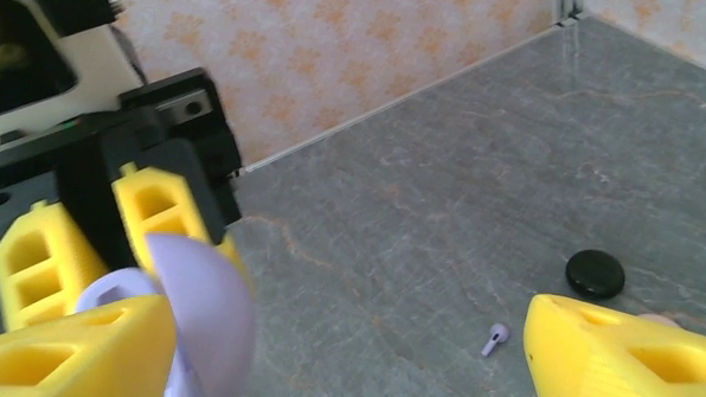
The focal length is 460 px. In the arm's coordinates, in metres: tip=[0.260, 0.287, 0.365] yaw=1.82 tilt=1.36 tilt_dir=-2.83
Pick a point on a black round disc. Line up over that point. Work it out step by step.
Black round disc: pixel (595, 271)
Where the gripper would land: below the image
Gap right in the image ≈ 0.138 m
Gap up in the image ≈ 0.205 m
Image right, in the arm's axes = (cos(yaw), sin(yaw)) = (cos(1.82), sin(1.82)) = (-0.247, 0.969)
Image up, in the arm's axes = (-sin(yaw), cos(yaw)) = (-0.969, -0.247)
Move = gap right × image right + gap up × image up = 0.138 × (-0.247, 0.969) + 0.205 × (-0.969, -0.247) = (-0.233, 0.083) m
Target = tip + move = (0.260, 0.287) + (-0.233, 0.083) = (0.027, 0.370) m
Distance to move = √((-0.233)² + 0.083²) = 0.247 m
Lined up before the move (within 0.02 m)? 0.247 ≥ 0.02, so no
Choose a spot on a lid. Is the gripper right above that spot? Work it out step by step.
Lid: pixel (203, 325)
Where the gripper would land: below the image
Gap right in the image ≈ -0.037 m
Gap up in the image ≈ 0.006 m
Image right, in the arm's axes = (cos(yaw), sin(yaw)) = (cos(1.82), sin(1.82)) = (-0.247, 0.969)
Image up, in the arm's axes = (-sin(yaw), cos(yaw)) = (-0.969, -0.247)
Move = gap right × image right + gap up × image up = -0.037 × (-0.247, 0.969) + 0.006 × (-0.969, -0.247) = (0.003, -0.037) m
Target = tip + move = (0.260, 0.287) + (0.003, -0.037) = (0.263, 0.250) m
Distance to move = √(0.003² + (-0.037)²) = 0.037 m
Lined up (within 0.02 m)? 0.037 ≥ 0.02, so no
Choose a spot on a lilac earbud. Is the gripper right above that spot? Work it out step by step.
Lilac earbud: pixel (494, 339)
Where the gripper would land: below the image
Gap right in the image ≈ 0.035 m
Gap up in the image ≈ 0.165 m
Image right, in the arm's axes = (cos(yaw), sin(yaw)) = (cos(1.82), sin(1.82)) = (-0.247, 0.969)
Image up, in the arm's axes = (-sin(yaw), cos(yaw)) = (-0.969, -0.247)
Move = gap right × image right + gap up × image up = 0.035 × (-0.247, 0.969) + 0.165 × (-0.969, -0.247) = (-0.169, -0.007) m
Target = tip + move = (0.260, 0.287) + (-0.169, -0.007) = (0.091, 0.280) m
Distance to move = √((-0.169)² + (-0.007)²) = 0.169 m
Lined up (within 0.02 m)? 0.169 ≥ 0.02, so no
